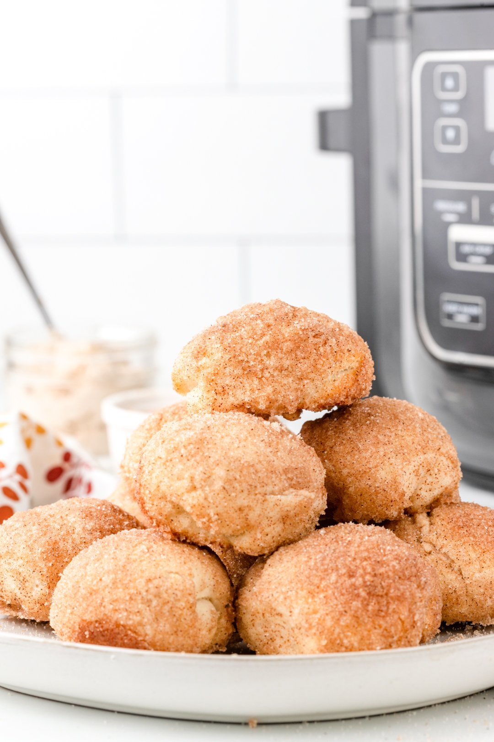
### I'm curious how wide the glass jar is. Use inches.
3.1 inches

### How far is the glass jar from where the picture was taken, in inches?
29.5 inches

